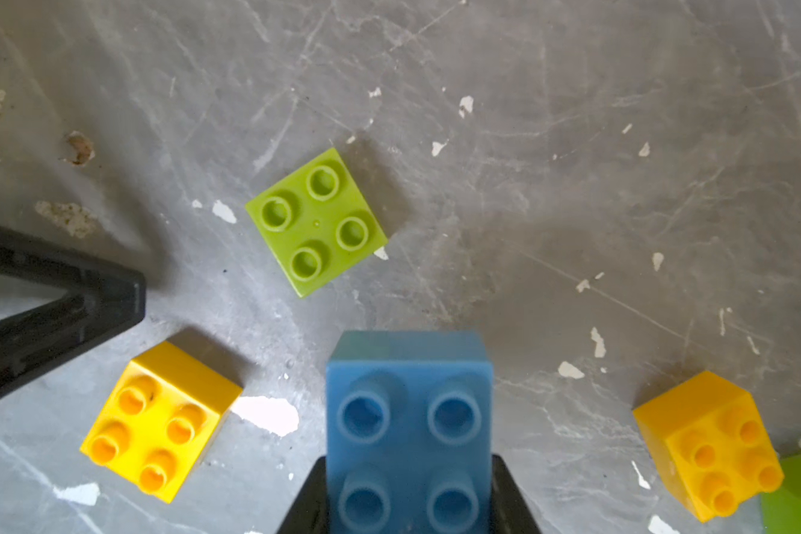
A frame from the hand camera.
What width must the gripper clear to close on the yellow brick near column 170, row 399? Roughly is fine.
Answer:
About 3cm
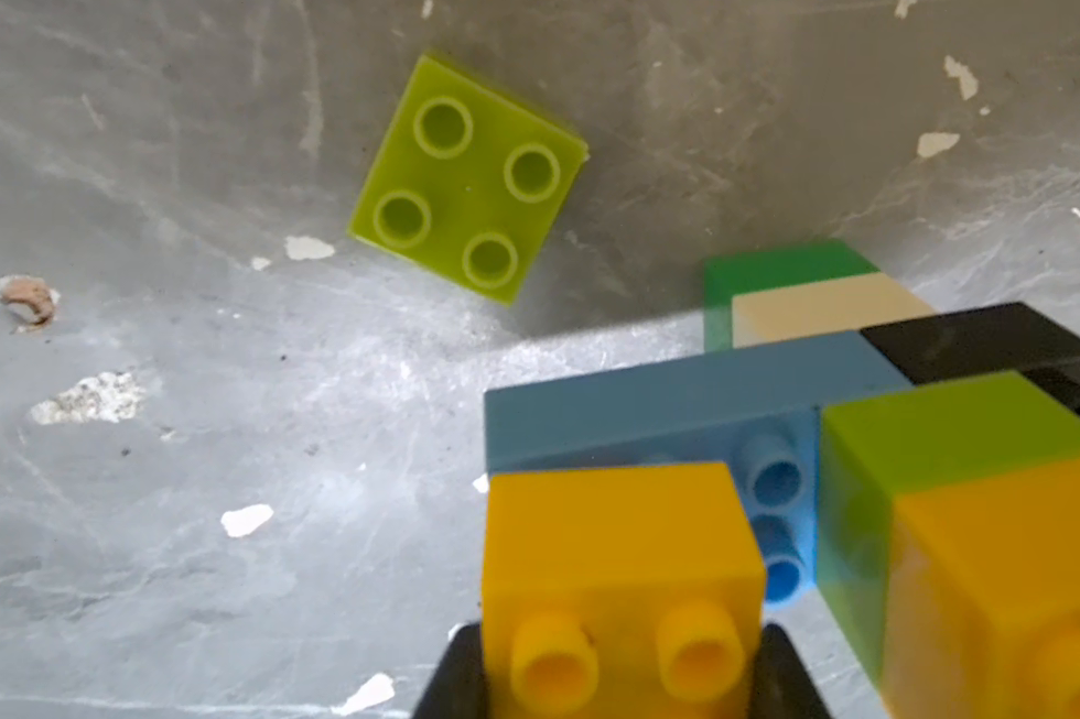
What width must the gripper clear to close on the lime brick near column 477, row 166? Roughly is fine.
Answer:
About 3cm
